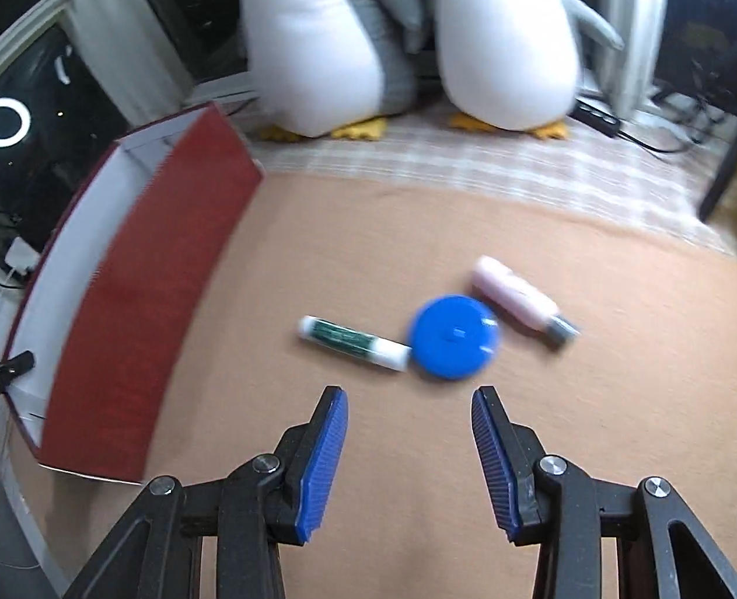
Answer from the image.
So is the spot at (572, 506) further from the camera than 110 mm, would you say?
Nope.
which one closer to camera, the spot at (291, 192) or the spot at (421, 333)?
spot at (421, 333)
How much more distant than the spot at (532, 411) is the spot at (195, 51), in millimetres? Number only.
300
